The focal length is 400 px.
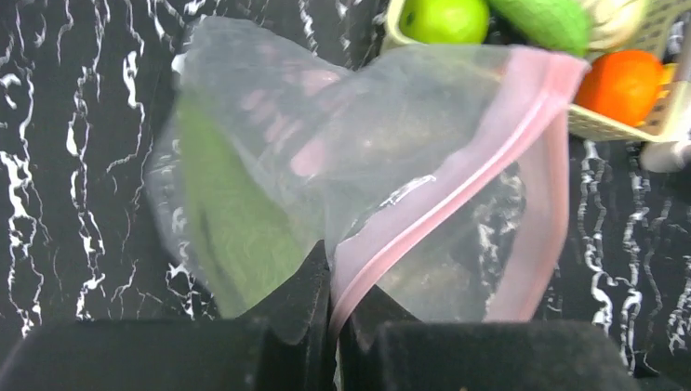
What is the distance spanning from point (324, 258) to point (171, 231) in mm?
317

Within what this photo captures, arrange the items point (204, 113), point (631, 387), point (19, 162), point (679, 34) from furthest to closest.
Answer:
1. point (679, 34)
2. point (19, 162)
3. point (204, 113)
4. point (631, 387)

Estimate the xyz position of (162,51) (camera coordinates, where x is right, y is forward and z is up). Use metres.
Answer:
(-0.179, 0.390, 0.141)

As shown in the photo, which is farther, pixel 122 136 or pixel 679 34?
pixel 679 34

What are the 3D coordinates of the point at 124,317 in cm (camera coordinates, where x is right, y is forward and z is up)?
(-22.1, 39.3, -12.2)

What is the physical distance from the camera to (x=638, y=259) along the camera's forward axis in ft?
1.565

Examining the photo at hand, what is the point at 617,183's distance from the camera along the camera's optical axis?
46.9 centimetres

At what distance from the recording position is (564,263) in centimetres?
46.1

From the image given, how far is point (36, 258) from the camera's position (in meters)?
0.379

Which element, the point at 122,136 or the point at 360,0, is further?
the point at 360,0

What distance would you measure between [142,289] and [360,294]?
37.2 cm

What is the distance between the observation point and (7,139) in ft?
1.220

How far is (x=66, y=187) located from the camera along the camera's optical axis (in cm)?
38.1

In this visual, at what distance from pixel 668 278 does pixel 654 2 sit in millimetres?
318

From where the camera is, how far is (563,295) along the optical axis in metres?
0.463

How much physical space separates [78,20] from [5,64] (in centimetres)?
7.8

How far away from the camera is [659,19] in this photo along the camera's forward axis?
17.06 inches
